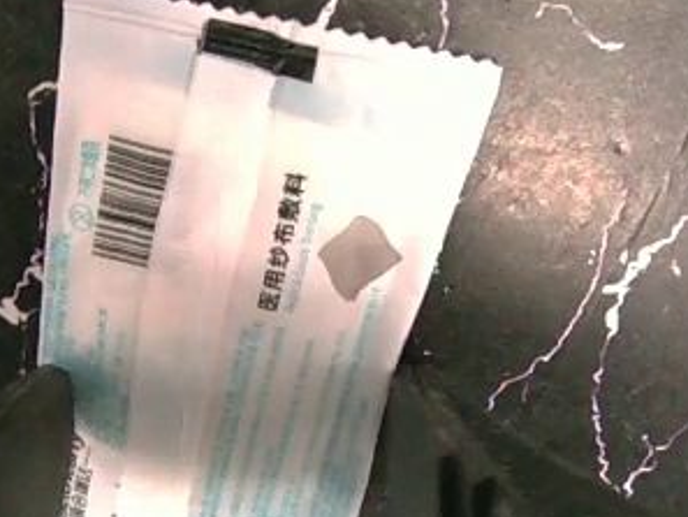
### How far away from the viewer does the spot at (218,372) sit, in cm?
14.9 centimetres

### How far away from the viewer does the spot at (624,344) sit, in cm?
15.1 centimetres

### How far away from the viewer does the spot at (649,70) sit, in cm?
13.0 centimetres

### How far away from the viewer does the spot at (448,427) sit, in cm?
11.1 centimetres

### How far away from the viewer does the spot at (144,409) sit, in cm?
15.2 centimetres

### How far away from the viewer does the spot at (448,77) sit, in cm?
12.8 centimetres

